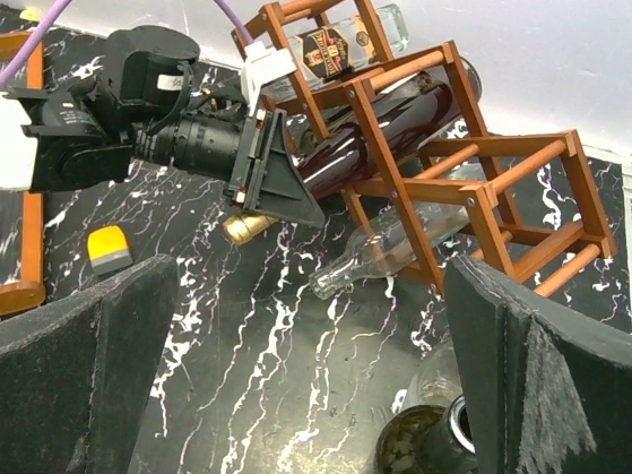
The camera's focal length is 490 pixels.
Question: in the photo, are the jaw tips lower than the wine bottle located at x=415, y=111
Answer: Yes.

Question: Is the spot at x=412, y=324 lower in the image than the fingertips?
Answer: Yes.

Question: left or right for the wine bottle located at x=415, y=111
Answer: Right.

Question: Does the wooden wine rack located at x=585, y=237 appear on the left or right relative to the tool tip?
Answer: Right.

